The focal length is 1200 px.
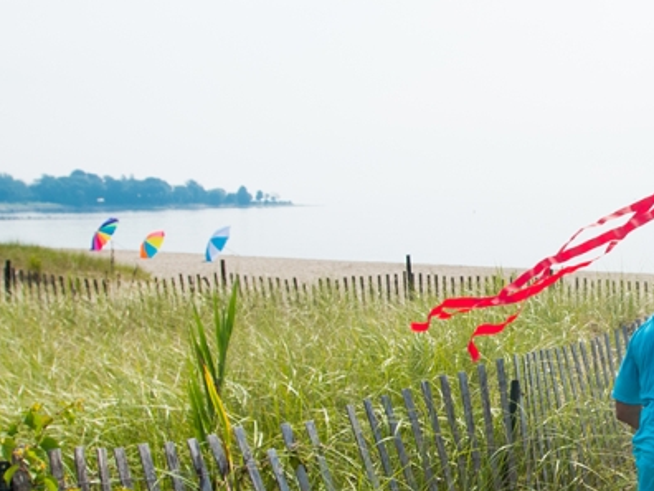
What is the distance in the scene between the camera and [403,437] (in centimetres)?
501

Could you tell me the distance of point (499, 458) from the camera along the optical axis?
5.56 metres

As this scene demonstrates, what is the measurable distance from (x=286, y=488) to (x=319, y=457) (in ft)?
0.99

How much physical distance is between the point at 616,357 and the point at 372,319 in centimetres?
237

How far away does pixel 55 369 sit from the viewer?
812cm

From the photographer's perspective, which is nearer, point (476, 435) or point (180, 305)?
point (476, 435)

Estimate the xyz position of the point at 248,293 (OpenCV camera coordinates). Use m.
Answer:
(-0.85, 0.61, 15.24)

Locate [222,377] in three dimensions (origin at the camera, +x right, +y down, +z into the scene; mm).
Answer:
(-430, 600, 5584)

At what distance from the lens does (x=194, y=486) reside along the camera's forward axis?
396 centimetres

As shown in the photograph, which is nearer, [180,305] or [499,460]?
[499,460]

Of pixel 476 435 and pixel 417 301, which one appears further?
pixel 417 301

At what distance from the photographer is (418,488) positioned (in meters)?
4.86

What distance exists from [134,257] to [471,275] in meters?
39.3

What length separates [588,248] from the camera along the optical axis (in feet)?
19.4

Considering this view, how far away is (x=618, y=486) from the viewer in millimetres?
6301

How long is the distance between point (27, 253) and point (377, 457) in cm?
3872

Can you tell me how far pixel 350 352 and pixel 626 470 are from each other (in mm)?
1886

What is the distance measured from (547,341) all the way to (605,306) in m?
3.14

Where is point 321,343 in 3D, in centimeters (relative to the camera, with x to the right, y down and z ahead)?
(1, 66, 820)

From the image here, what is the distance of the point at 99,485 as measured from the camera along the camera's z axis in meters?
3.69

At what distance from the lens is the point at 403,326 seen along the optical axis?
8.82 metres
